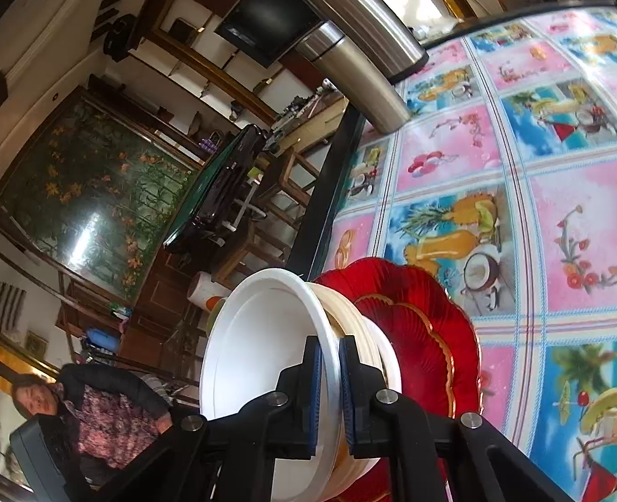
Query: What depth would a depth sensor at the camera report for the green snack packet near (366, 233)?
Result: This photo doesn't show any green snack packet.
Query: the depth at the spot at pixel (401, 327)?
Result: Around 18.7 cm
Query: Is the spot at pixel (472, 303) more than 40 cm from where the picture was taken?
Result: No
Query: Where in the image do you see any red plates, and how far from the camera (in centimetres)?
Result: (427, 322), 16.5 cm
